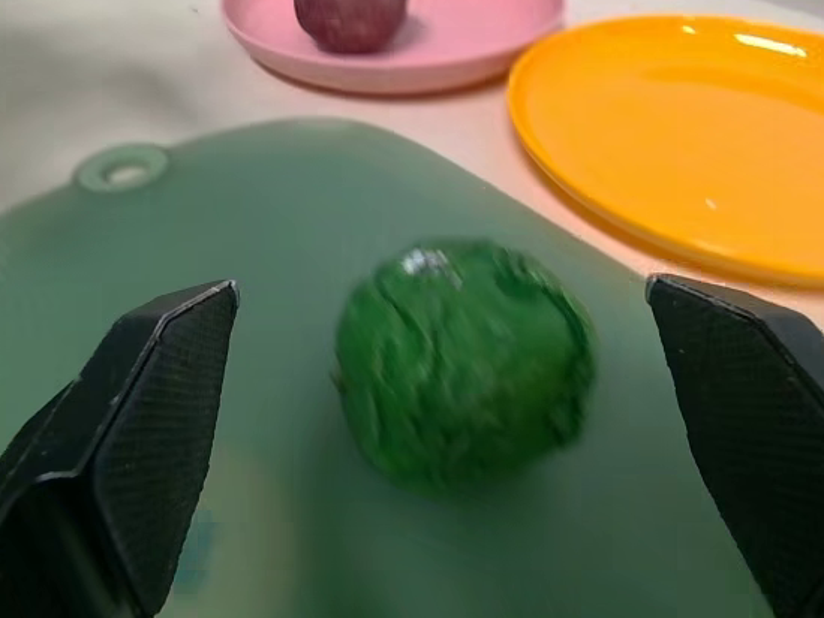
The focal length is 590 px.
(1) To pick up the pepper located at (465, 356), how wide is it across? [inches]
Solution: 2.2 inches.
(2) Estimate the distance between the camera and the pepper located at (465, 356). [inches]
Solution: 4.5 inches.
